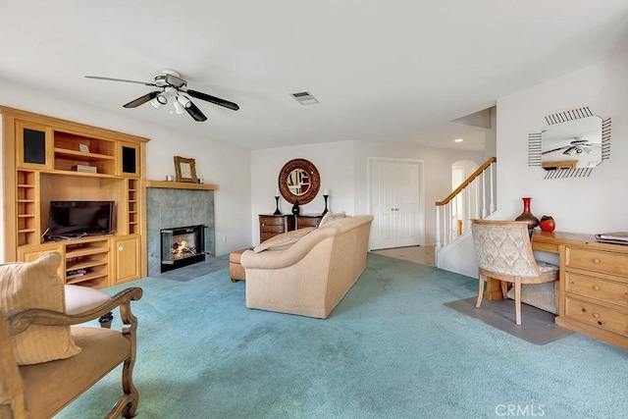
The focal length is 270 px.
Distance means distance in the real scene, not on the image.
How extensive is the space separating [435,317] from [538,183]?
1.96 metres

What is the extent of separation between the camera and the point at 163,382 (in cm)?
171

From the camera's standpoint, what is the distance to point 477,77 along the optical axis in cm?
280

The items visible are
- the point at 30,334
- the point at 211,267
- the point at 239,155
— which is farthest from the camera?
the point at 239,155

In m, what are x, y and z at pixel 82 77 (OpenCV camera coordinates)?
(-2.34, -1.34, 2.76)

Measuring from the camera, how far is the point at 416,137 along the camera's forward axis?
219 inches

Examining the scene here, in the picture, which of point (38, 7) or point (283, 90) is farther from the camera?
point (283, 90)

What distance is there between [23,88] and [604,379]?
573 centimetres

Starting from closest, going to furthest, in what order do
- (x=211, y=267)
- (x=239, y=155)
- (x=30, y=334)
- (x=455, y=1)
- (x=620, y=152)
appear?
(x=30, y=334)
(x=455, y=1)
(x=620, y=152)
(x=211, y=267)
(x=239, y=155)

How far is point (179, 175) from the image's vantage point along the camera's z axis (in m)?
4.79

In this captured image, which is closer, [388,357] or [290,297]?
[388,357]

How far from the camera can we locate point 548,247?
250cm

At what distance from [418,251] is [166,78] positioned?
208 inches

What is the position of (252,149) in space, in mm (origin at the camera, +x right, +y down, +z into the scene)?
(-1480, -1445, 6582)

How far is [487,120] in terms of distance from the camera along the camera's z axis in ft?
14.9

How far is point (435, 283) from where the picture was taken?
11.9ft

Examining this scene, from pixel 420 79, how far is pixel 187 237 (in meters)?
4.50

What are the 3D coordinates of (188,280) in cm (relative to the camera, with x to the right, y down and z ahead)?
(-182, 103, 396)

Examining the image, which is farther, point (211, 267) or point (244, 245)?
point (244, 245)

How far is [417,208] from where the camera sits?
6441 millimetres

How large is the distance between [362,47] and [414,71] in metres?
0.72

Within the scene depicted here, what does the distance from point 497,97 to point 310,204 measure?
3.83 m

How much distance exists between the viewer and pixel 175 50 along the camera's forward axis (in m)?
2.25
